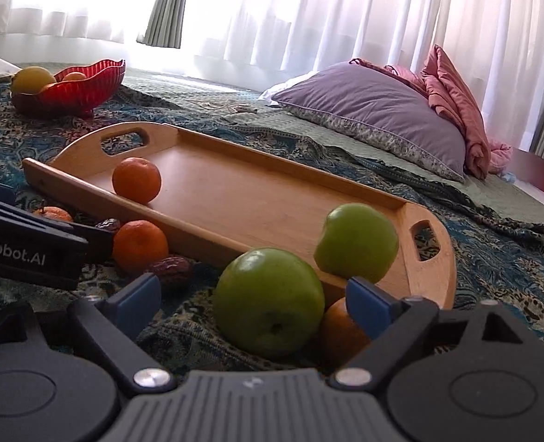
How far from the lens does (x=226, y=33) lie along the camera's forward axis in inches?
65.41

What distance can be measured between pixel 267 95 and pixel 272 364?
125.2 centimetres

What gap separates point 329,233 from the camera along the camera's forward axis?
0.737 feet

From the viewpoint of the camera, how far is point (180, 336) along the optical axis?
0.156 m

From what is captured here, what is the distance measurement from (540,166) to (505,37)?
2.286 feet

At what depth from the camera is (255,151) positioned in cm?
44.8

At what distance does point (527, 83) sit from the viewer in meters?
1.343

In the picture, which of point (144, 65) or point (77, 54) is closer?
point (77, 54)

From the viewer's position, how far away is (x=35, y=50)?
104.0cm

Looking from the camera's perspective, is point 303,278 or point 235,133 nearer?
point 303,278

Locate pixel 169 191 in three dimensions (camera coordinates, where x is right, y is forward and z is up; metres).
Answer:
(-0.094, 0.312, 0.027)

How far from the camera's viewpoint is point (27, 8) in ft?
2.842

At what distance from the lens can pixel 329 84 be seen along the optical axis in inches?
42.90

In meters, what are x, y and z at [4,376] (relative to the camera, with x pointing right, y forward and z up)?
(-0.051, 0.048, -0.032)

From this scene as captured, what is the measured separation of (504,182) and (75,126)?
1.358 metres

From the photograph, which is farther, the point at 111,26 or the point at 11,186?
the point at 111,26

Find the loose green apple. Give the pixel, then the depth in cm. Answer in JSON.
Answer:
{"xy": [270, 301], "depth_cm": 16.4}

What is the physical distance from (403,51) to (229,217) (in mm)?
1609
